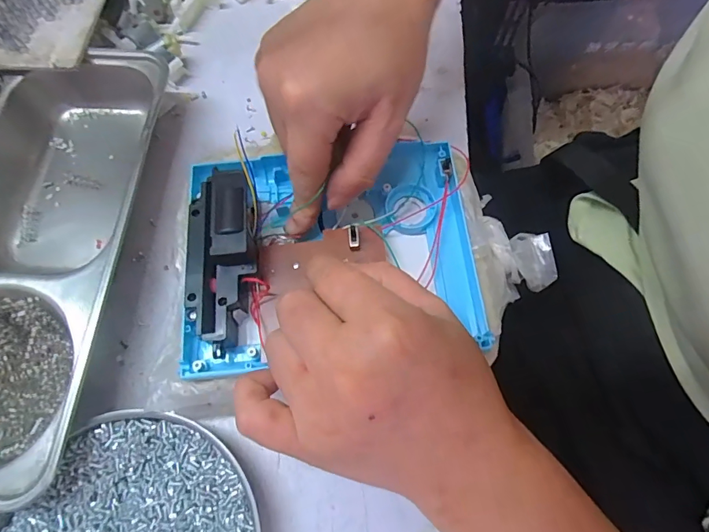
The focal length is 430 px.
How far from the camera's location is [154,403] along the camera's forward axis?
0.224 m

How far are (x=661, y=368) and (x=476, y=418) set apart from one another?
0.688 feet

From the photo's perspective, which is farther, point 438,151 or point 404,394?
point 438,151

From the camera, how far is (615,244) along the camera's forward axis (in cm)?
30.7

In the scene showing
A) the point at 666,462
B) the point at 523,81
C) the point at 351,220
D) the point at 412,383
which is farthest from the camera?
the point at 523,81

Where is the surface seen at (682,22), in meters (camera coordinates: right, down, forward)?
(0.580, -0.432, 0.754)

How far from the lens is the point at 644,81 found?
920mm

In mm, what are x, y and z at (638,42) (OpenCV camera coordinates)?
(517, -407, 775)

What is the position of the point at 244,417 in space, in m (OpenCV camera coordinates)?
(-0.045, 0.062, 0.176)

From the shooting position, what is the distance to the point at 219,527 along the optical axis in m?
0.221

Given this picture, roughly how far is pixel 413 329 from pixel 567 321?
0.733 ft

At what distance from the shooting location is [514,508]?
164mm

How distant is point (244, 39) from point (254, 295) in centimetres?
24.5

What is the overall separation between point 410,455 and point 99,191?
10.71 inches

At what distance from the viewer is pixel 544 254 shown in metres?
0.242

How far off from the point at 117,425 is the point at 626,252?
341mm

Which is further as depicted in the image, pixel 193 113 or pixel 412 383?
pixel 193 113

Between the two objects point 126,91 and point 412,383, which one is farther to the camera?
point 126,91

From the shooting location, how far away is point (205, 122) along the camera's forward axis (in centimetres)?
33.0

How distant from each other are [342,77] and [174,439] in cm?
20.7

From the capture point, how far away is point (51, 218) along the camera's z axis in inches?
11.57

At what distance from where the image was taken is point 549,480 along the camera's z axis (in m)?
0.167

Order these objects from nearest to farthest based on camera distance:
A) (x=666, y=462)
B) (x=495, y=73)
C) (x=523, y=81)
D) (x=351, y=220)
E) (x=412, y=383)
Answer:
(x=412, y=383)
(x=351, y=220)
(x=666, y=462)
(x=523, y=81)
(x=495, y=73)
